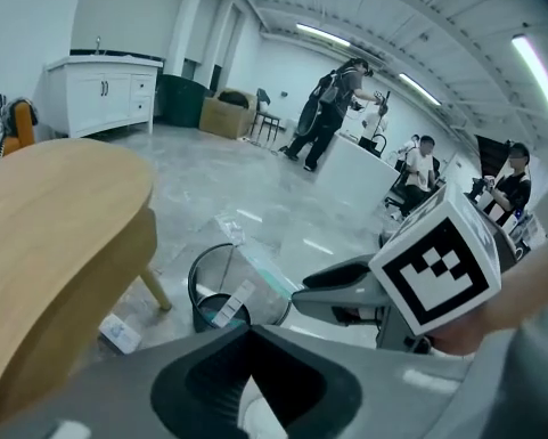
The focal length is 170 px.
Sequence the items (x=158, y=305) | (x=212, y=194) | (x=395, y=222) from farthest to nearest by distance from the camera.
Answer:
1. (x=395, y=222)
2. (x=212, y=194)
3. (x=158, y=305)

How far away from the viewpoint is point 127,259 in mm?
162

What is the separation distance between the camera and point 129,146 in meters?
1.231

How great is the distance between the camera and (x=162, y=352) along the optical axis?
0.190ft

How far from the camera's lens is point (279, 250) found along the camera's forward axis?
90.0 cm

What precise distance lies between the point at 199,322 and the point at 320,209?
129.7 centimetres

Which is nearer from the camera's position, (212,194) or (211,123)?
(212,194)

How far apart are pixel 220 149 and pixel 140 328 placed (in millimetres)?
1823

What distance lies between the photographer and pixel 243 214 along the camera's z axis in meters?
1.017

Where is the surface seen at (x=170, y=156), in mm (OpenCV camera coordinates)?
(-869, -564, 1302)

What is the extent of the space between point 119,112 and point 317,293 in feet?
6.648

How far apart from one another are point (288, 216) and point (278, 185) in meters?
0.447

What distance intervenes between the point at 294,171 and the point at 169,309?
1911 mm

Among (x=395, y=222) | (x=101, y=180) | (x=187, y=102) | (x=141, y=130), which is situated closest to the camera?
(x=101, y=180)

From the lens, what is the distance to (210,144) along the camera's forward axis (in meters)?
1.867

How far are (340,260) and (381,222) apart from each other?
130.1 centimetres

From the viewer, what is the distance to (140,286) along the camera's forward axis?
45.9 cm

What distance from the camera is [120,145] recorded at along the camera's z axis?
120.7 cm

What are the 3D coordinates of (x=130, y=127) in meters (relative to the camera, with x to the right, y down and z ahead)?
(-1.756, -1.247, 1.652)

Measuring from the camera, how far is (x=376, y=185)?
5.889ft

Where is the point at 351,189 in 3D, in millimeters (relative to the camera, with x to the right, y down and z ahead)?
(857, -336, 1879)

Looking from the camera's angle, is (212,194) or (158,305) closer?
(158,305)

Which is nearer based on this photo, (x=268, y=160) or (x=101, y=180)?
(x=101, y=180)
